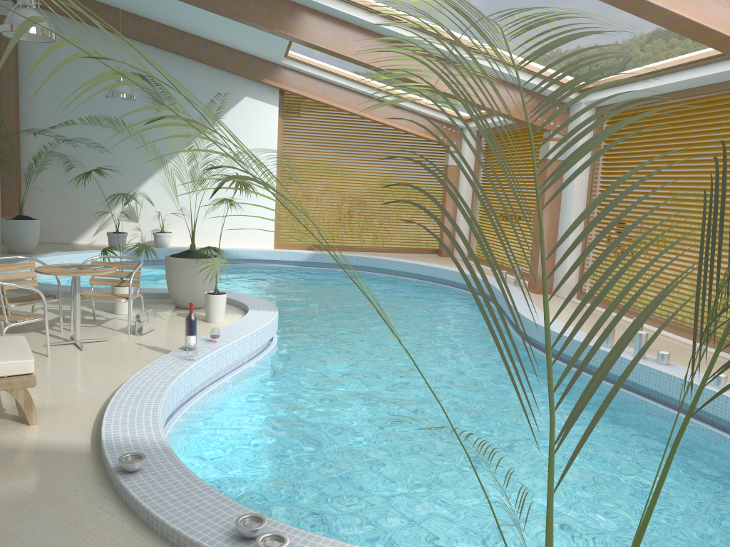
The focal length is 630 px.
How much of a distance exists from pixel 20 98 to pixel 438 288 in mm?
9589

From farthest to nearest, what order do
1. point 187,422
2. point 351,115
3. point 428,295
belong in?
1. point 351,115
2. point 428,295
3. point 187,422

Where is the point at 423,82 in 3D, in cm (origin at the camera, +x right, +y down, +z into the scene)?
(88, -289, 954)

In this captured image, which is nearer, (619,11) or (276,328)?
(276,328)

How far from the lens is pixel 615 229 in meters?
9.58

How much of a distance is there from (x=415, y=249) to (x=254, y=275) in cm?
466

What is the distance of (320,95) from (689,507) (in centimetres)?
1193

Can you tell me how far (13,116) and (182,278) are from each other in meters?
8.09

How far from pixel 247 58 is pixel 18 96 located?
4827 millimetres

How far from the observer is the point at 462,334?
27.5 feet

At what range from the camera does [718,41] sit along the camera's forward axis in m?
5.06

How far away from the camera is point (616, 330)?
25.8 feet

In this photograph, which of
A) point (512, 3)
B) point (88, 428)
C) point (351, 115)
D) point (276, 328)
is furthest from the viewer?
point (512, 3)

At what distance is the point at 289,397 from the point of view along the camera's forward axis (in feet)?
18.3

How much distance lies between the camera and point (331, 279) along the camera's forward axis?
41.0ft

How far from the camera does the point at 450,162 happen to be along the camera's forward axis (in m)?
14.9

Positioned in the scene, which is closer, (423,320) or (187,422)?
(187,422)

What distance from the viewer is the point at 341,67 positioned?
72.6ft

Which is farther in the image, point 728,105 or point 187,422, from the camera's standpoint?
point 728,105

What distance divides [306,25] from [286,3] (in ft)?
1.30

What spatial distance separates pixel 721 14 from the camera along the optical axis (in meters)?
4.87

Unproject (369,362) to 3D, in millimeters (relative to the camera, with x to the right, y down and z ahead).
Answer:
(50, 962, 6795)

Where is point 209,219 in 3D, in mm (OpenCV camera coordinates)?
(-3529, -1225, 14390)
